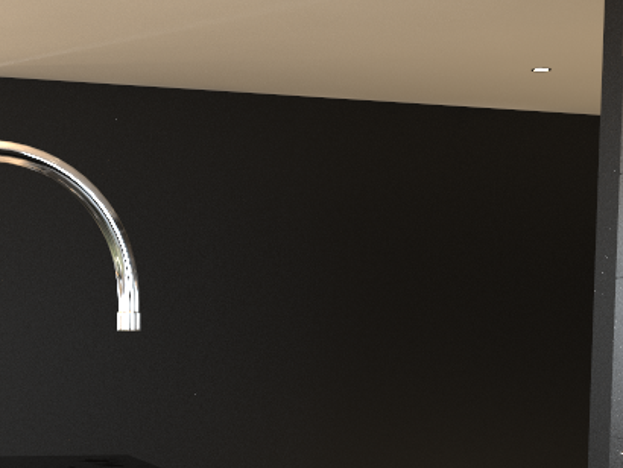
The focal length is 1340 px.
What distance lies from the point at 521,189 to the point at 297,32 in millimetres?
2586

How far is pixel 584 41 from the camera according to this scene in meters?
6.73

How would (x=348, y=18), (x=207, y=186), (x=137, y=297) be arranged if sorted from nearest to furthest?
(x=137, y=297) → (x=348, y=18) → (x=207, y=186)

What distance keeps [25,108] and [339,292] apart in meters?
2.12

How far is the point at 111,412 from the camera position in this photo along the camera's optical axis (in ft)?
24.9

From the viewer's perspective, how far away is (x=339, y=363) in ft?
26.5

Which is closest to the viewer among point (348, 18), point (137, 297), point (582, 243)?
point (137, 297)

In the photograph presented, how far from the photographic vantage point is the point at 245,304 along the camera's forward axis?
7906mm

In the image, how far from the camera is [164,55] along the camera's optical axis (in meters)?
6.99

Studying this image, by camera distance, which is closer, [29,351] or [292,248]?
[29,351]

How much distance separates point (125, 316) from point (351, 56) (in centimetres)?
591

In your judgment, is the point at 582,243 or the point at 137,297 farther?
the point at 582,243

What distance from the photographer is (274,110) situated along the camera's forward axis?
8.04m

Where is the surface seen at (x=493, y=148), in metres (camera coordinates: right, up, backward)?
(1.10, 0.51, -8.53)

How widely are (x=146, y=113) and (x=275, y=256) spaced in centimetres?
111

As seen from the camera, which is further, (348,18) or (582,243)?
(582,243)

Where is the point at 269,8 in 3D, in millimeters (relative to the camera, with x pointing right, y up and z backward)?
(-188, 962, -6034)

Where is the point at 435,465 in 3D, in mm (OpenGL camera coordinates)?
(770, -1424, -8265)

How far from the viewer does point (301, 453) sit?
26.1 feet

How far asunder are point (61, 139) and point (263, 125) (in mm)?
1197

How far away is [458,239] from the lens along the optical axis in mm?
8414

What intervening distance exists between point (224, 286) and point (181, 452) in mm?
998

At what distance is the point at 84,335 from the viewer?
24.8ft
